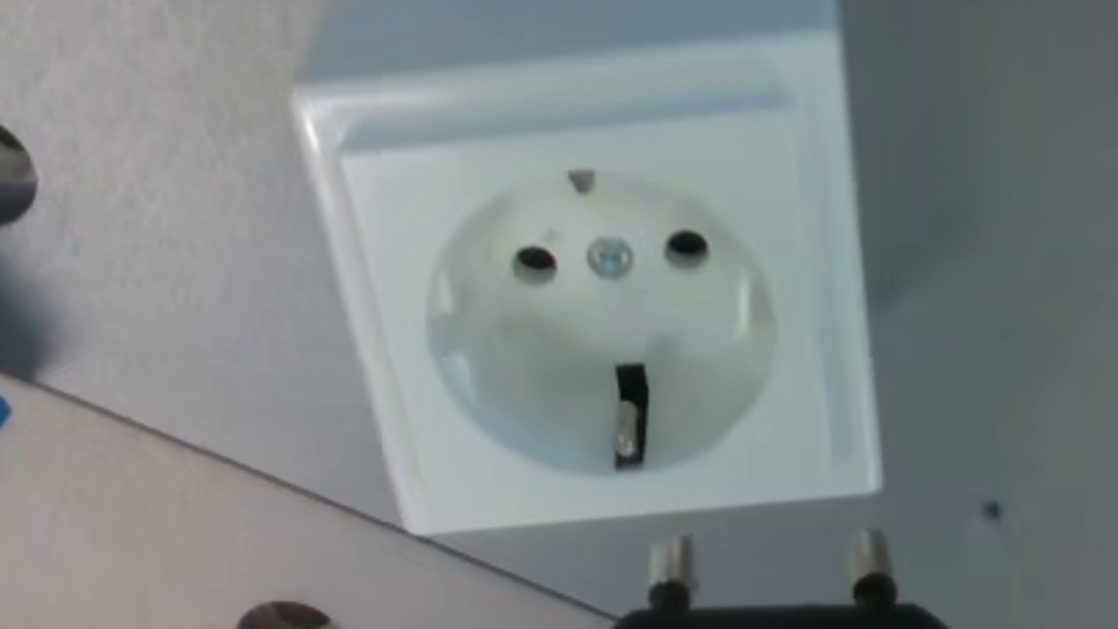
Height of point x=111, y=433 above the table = 0.0 centimeters.
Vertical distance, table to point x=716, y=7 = 3.6 centimeters.
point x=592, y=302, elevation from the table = 3.4 centimeters.
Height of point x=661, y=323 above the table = 3.5 centimeters.
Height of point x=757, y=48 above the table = 4.7 centimeters.
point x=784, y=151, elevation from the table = 5.1 centimeters.
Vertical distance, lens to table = 21.9 centimeters.
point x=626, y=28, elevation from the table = 3.9 centimeters.
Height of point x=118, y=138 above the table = 0.0 centimeters.
